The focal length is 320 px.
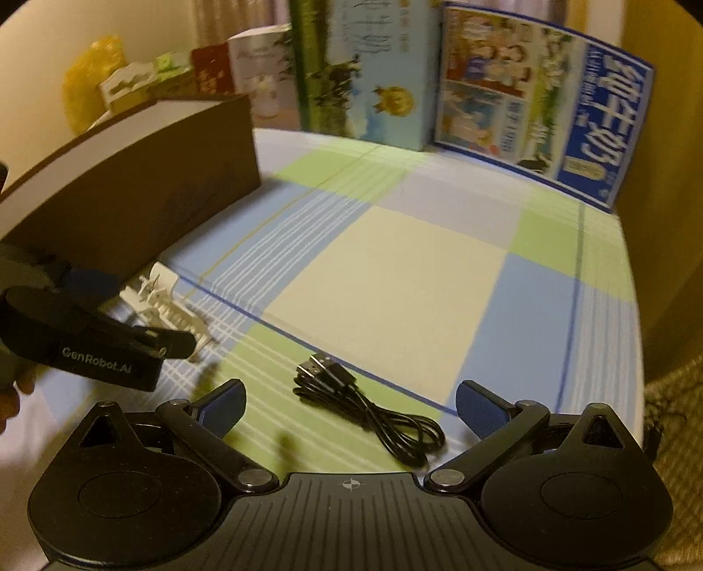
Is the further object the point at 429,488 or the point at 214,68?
the point at 214,68

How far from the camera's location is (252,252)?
11.26 inches

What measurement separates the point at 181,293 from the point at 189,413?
0.200m

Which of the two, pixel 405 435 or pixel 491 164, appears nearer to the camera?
pixel 405 435

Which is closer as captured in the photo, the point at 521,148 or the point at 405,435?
the point at 405,435

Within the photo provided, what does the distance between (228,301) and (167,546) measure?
0.230m

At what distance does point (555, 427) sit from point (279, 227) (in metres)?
0.288

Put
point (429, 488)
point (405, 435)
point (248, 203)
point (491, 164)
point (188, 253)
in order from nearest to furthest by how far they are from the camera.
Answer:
point (429, 488), point (405, 435), point (188, 253), point (248, 203), point (491, 164)

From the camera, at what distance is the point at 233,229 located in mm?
311

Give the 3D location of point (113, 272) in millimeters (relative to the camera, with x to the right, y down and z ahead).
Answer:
(-225, -30, 251)

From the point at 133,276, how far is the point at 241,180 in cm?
15.8

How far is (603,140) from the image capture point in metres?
0.279

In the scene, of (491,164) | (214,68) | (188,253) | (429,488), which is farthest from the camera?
(214,68)

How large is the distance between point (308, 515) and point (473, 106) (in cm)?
46.6

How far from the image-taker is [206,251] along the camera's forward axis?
29.1 centimetres

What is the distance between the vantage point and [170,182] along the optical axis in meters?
0.264

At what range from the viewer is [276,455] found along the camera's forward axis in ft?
0.564

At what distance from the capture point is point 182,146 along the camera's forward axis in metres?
0.255

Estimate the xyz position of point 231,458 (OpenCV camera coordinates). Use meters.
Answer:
(-0.026, 0.034, 0.063)

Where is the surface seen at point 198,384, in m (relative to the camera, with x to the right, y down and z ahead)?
(-0.103, 0.054, 0.202)

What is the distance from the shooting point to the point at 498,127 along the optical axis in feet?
1.187

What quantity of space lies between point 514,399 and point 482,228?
0.180 meters

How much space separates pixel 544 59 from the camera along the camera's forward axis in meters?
0.258
